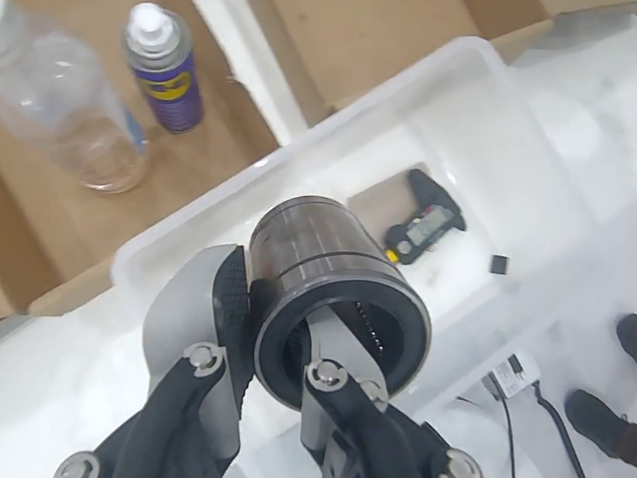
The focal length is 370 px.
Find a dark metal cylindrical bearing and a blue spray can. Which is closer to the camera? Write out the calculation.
Dark metal cylindrical bearing: at (320, 262), depth ≈ 11.8 cm
Blue spray can: at (165, 73), depth ≈ 23.5 cm
Depths: 11.8 < 23.5
Closer to the camera: dark metal cylindrical bearing
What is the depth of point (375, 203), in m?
0.34
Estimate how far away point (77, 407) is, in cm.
31.0
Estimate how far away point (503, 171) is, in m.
0.29
